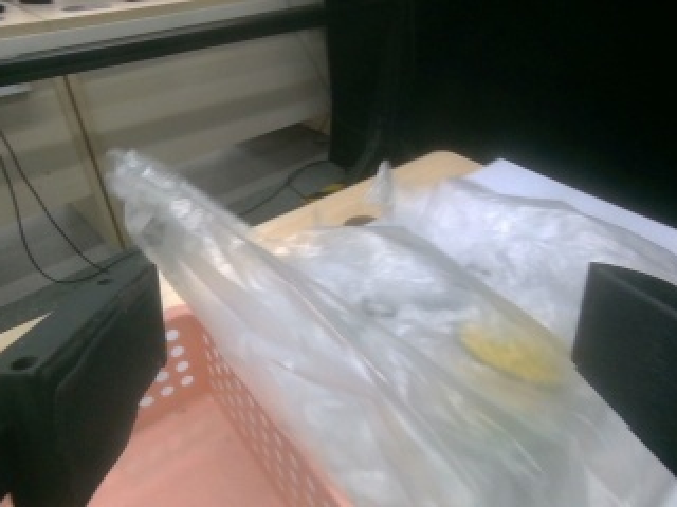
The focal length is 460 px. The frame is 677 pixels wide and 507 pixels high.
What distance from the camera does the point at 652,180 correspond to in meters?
0.98

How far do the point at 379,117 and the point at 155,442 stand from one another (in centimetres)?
143.4

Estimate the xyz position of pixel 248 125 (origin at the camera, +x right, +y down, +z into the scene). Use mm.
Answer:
(-338, -478, 1705)

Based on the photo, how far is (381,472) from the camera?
29.0 cm

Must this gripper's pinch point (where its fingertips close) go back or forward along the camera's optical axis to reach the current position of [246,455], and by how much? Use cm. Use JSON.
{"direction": "forward", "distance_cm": 19.2}

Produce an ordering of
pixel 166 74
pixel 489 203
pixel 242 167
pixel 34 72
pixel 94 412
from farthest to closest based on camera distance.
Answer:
pixel 242 167
pixel 166 74
pixel 34 72
pixel 489 203
pixel 94 412

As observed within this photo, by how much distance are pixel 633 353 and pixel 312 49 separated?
1855 mm

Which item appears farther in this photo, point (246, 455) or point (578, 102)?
point (578, 102)

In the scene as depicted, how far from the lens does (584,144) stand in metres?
1.07

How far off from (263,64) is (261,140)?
23.26 inches

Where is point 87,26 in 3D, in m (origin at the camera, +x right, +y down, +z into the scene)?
(-0.642, -0.582, 1.144)

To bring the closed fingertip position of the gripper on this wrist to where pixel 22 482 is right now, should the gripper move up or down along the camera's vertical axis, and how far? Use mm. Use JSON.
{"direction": "down", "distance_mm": 23}

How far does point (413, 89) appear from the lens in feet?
4.87

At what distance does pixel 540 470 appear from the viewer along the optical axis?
11.86 inches

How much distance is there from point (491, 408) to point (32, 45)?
1.30 metres

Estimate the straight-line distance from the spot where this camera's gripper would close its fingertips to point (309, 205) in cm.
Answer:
48.7

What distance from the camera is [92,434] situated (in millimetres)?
67

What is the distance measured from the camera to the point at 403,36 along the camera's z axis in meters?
1.39

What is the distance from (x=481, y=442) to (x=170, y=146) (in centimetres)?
145.7

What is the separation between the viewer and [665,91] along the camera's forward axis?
0.91 meters

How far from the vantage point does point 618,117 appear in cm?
99.4

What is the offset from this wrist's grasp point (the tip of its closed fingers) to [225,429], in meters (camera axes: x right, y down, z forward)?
(-0.085, 0.117, 0.206)

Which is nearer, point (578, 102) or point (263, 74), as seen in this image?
point (578, 102)

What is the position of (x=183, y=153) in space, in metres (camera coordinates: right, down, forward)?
(-0.536, -0.345, 1.559)

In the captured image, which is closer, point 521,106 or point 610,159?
point 610,159

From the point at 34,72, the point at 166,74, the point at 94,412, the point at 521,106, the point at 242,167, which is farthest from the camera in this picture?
the point at 242,167

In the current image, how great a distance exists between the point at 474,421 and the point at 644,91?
0.92 metres
